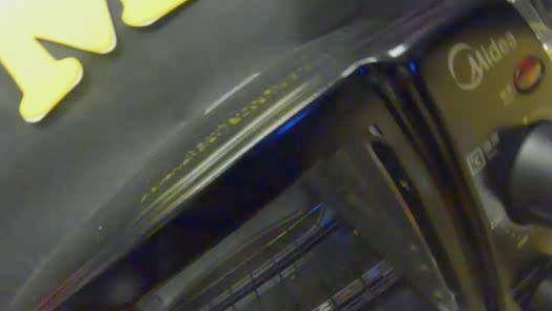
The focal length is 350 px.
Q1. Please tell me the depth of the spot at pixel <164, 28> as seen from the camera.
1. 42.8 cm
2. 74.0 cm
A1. 1

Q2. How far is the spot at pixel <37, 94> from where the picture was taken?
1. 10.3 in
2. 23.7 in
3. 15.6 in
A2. 3

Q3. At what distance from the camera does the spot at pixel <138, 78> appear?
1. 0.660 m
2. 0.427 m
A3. 2

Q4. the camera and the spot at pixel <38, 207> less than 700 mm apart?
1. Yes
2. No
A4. 1

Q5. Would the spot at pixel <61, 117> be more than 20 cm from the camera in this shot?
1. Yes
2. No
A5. 1

